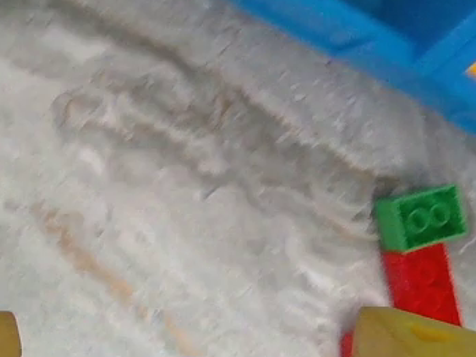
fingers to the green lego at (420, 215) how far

27.5 centimetres

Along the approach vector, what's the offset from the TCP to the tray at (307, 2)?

21.3 centimetres

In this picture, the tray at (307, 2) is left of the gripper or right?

right

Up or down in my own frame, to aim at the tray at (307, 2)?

up

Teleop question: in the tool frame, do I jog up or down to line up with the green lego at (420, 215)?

down

